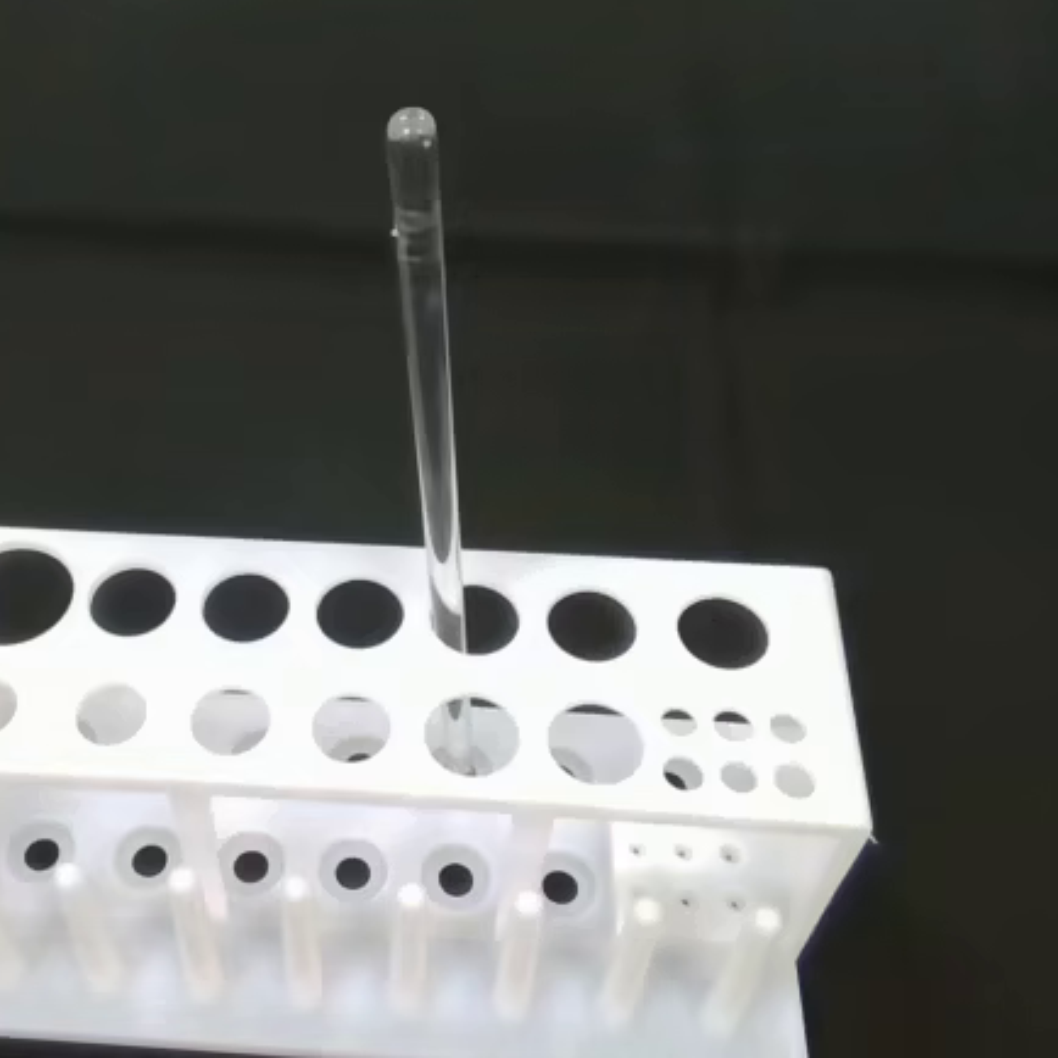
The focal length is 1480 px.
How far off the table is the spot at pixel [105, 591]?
77 mm
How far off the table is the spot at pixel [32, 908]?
15 mm
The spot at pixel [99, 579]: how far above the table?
89 mm
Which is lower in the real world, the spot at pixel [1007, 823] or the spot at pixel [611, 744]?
The spot at pixel [1007, 823]
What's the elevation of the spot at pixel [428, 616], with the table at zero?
89 mm
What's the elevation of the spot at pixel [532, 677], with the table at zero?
89 mm
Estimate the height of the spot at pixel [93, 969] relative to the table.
18 mm
